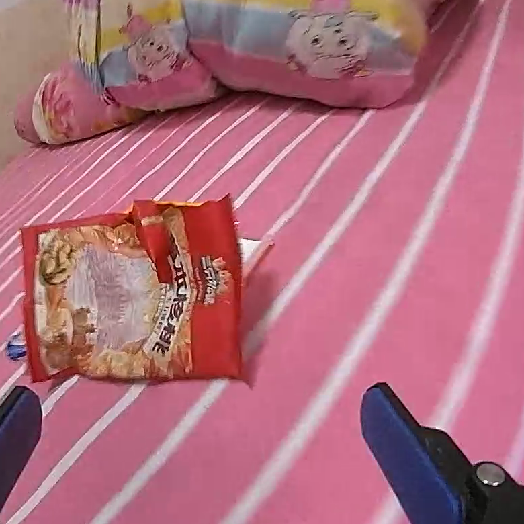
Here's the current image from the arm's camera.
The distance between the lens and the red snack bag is 31.2 cm.
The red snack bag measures 12.8 cm across.
